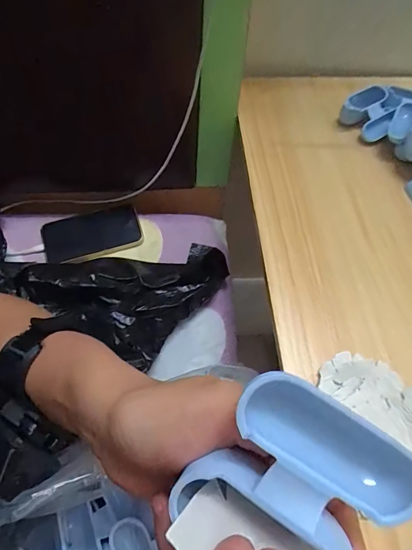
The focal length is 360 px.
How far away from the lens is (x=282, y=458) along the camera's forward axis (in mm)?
116

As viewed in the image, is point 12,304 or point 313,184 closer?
point 12,304

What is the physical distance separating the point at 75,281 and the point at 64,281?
13 millimetres

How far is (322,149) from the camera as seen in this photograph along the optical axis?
0.464m

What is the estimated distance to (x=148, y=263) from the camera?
54.8 centimetres

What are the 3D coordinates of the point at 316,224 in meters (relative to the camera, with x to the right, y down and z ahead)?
(0.130, -0.060, 0.419)

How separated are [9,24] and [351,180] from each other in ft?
1.389

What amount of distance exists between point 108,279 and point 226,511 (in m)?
0.389

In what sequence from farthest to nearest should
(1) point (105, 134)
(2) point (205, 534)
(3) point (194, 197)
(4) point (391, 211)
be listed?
(3) point (194, 197)
(4) point (391, 211)
(1) point (105, 134)
(2) point (205, 534)

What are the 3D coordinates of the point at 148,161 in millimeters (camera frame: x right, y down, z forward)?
(-77, -150, 475)

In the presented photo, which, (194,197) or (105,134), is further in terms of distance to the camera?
(194,197)

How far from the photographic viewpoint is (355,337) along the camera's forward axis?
0.366 m

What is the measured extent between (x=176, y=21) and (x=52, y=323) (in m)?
0.246

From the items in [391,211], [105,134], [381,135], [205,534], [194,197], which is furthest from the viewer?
[194,197]

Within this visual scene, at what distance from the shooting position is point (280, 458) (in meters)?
0.116

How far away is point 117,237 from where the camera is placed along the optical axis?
549 mm

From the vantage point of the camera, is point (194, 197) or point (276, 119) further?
point (194, 197)

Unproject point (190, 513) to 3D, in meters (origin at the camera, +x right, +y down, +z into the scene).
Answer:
(-0.005, 0.084, 0.125)

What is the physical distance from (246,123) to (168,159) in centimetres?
11.5

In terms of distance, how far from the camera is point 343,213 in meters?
0.424

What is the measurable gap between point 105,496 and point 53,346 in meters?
0.156

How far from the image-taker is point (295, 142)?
461 mm

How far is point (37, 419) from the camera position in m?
0.216
